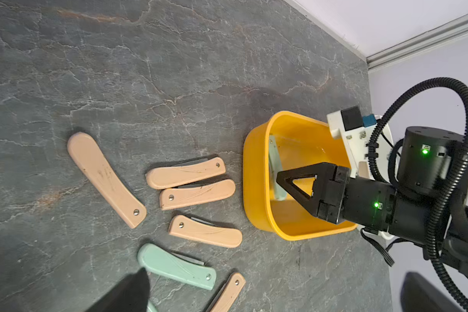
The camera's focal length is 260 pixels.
> Does the loose knives at (x=198, y=228) lie closer than 0.1 m to the tips of the claw? (yes/no)
No.
